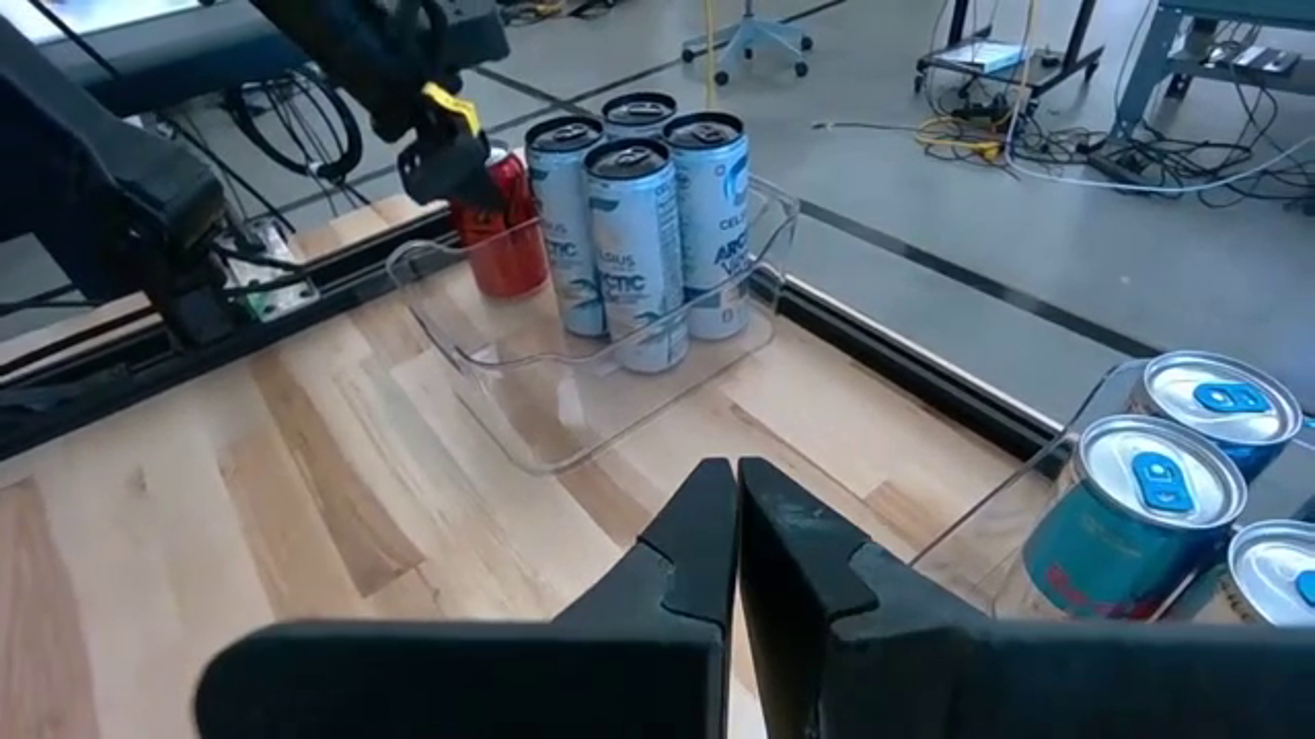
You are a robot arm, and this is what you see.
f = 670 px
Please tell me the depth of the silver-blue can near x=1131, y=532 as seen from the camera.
23.4 cm

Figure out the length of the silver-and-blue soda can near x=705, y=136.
16.2 cm

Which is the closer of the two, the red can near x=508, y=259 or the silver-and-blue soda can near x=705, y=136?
The silver-and-blue soda can

